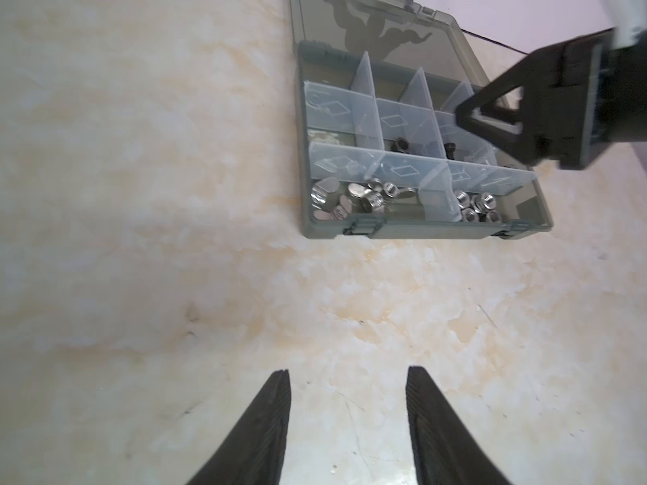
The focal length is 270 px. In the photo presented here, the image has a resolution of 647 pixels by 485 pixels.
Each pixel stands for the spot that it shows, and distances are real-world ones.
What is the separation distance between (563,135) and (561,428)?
29.6 centimetres

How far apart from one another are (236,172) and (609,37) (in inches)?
10.89

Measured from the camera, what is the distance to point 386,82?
1.079ft

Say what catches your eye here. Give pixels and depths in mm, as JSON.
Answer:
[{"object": "beige marbled tabletop", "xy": [121, 251], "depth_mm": 225}]

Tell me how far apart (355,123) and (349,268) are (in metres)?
0.15

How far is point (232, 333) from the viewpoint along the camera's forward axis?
0.23 metres

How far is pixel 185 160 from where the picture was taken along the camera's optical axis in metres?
0.26

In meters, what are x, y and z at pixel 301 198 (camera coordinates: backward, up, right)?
(-0.272, 0.042, -0.020)

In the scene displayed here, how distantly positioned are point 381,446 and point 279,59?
39.5 cm

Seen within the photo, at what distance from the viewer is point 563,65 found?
0.14 metres

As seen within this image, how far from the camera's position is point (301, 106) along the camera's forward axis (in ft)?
0.83

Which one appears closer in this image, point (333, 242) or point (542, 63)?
point (542, 63)

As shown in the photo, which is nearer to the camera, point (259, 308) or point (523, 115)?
point (523, 115)

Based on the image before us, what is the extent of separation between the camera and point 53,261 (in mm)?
212

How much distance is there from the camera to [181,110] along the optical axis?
0.27m

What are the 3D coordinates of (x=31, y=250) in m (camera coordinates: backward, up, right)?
(-0.211, -0.005, -0.207)

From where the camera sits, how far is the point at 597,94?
0.13 metres

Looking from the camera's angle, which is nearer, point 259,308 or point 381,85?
point 259,308
